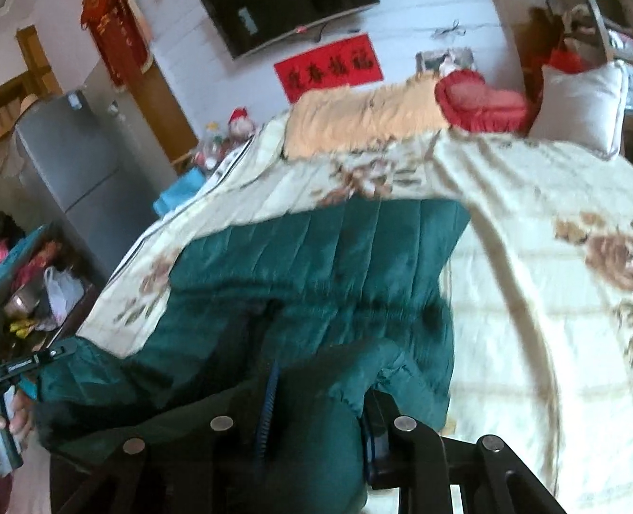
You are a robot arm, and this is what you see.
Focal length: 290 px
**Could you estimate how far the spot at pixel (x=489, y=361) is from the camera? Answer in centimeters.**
About 22.5 cm.

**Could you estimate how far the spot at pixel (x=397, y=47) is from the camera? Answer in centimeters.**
About 100.1 cm.

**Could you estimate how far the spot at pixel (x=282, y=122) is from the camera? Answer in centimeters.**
About 123.6 cm.

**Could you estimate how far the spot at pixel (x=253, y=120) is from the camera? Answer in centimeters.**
About 143.9 cm.

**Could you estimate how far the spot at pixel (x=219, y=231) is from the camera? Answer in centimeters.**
About 48.2 cm.

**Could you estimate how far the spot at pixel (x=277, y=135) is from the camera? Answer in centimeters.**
About 121.0 cm.

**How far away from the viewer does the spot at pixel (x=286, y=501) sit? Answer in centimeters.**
About 5.6 cm.

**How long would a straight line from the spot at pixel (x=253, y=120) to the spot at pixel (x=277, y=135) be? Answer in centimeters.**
About 34.6 cm.

